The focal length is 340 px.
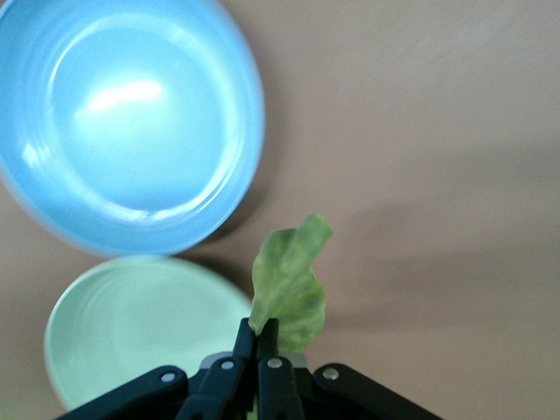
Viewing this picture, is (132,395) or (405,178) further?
(405,178)

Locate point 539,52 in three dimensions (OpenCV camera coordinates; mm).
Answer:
(168, -104, 219)

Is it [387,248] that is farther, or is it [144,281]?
[144,281]

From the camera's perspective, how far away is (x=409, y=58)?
22.6 centimetres

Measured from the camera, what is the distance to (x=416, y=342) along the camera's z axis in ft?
0.918

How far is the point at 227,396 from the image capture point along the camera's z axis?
0.314 feet

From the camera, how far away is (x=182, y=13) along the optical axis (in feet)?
0.713

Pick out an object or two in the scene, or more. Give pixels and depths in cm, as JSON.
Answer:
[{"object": "mint green plate", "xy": [141, 328], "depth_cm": 30.0}, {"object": "blue plate", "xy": [132, 122], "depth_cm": 25.1}, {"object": "lettuce", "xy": [289, 293], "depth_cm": 15.9}]

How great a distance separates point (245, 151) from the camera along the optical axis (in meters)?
0.232

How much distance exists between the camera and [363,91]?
23.4 centimetres

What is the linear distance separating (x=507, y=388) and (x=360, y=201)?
20.6cm

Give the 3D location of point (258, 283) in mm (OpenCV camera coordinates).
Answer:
(-11, 34, 161)

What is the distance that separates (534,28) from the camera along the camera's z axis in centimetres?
21.6

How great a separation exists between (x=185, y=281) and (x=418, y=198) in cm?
19.2

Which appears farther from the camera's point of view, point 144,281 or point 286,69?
point 144,281

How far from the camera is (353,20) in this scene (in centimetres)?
22.4

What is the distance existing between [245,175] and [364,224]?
3.86 inches

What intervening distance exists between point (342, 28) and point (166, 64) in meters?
0.123
